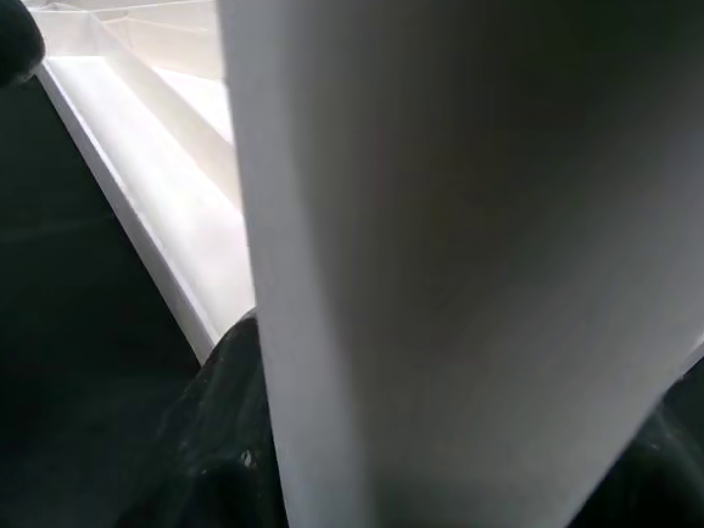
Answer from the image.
Pixel (12,506) or pixel (586,371), farther from camera? Tell me briefly.
That's pixel (12,506).
Depth to pixel (221,383), please. Tell me briefly.
Pixel (221,383) sits about 65mm away.
Give me the range from the camera to pixel (262,387). Tell me briefly.
The depth is 65mm.
What's the as-the-crow-flies distance from pixel (221,383) to pixel (586,371)? Tell me briefly.
Looks like 45mm.
Estimate the true distance between pixel (262,387) and pixel (32,445). Tell me briefly.
Estimated: 82mm.
Now determine: pixel (464,43) or pixel (32,445), which is farther from the camera? Tell me briefly.
My answer is pixel (32,445).
